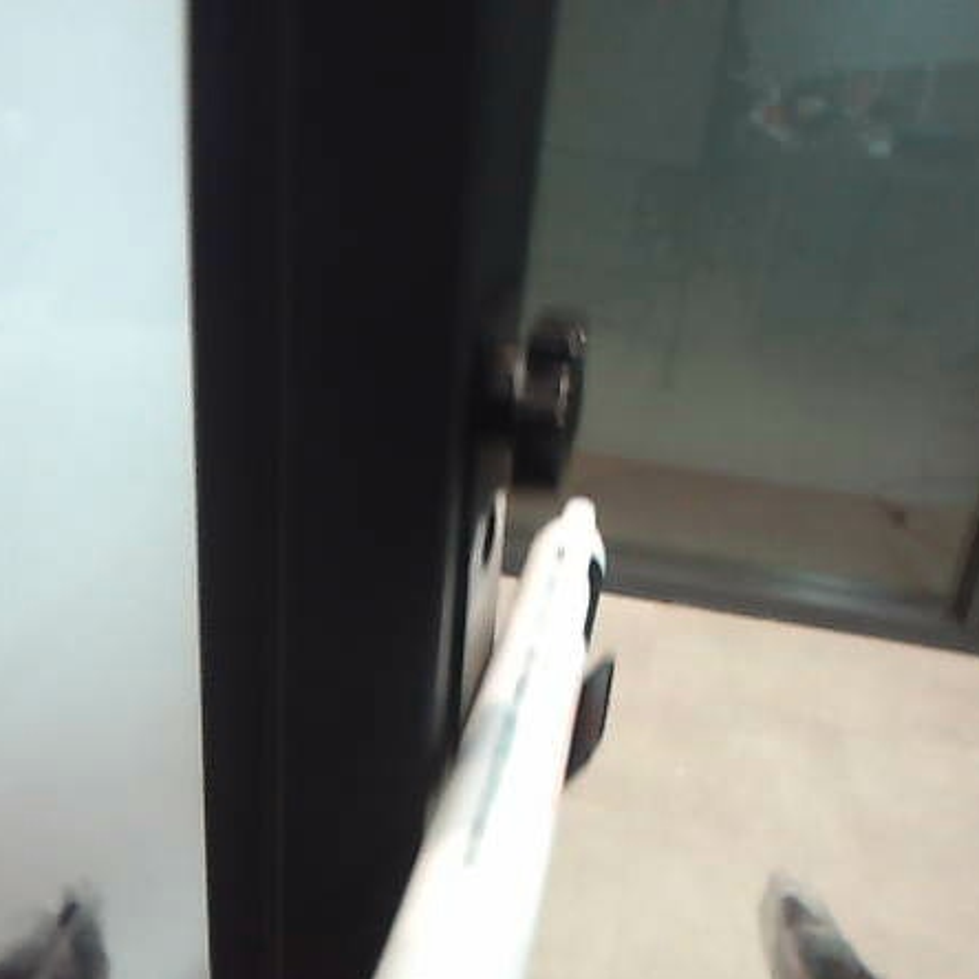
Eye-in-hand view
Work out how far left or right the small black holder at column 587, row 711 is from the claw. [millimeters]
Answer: The left/right displacement of the small black holder at column 587, row 711 relative to the tool tip is 17mm right.
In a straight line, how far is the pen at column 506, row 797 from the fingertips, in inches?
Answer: From the fingertips, the distance to the pen at column 506, row 797 comes to 0.9in.
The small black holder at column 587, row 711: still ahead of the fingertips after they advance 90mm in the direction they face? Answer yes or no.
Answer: No.
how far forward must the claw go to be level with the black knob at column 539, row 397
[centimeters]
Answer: Along the gripper's pointing direction, the black knob at column 539, row 397 lies ahead of the fingertips by 4.4cm.
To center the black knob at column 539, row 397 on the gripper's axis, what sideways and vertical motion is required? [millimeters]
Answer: To center the black knob at column 539, row 397 on the tool axis, the gripper moves 9mm right and 34mm up.
